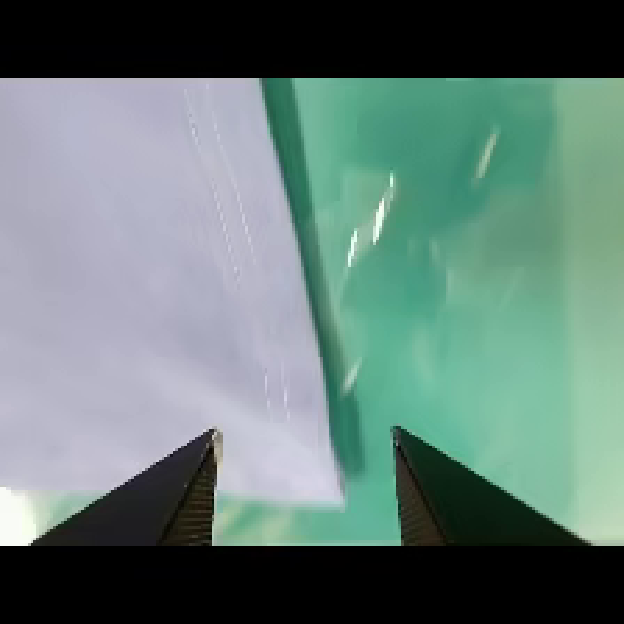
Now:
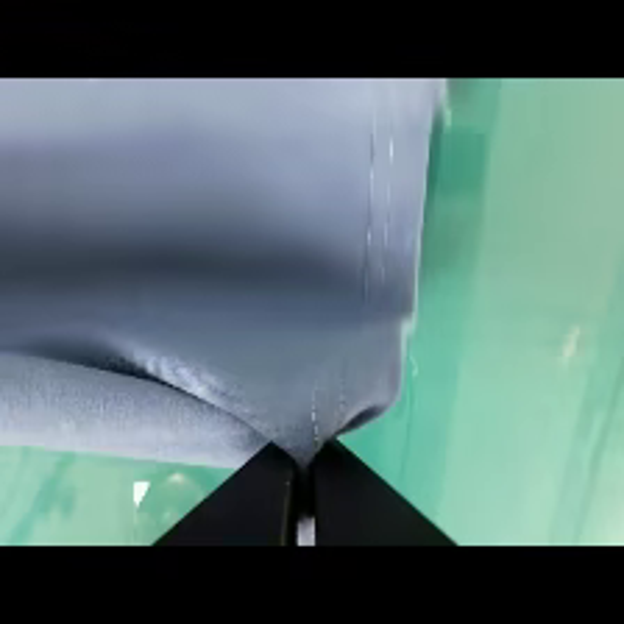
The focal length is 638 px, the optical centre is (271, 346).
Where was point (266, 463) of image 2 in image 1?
on the gripper
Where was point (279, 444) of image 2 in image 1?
on the gripper
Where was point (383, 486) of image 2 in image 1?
on the gripper
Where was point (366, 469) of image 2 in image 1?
on the gripper
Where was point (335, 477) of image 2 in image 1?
on the gripper
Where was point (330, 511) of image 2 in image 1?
on the gripper
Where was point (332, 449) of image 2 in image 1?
on the gripper
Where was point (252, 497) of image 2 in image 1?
on the gripper
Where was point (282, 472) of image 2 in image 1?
on the gripper
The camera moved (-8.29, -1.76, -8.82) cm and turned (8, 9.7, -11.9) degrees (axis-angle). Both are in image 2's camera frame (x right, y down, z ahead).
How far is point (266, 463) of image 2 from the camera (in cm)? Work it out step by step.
In image 1: it moves with the camera, so can't triangulate
Depth by eye: about 13.9 cm
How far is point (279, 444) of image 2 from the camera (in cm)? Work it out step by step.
In image 1: it moves with the camera, so can't triangulate
Depth by eye: about 15.4 cm
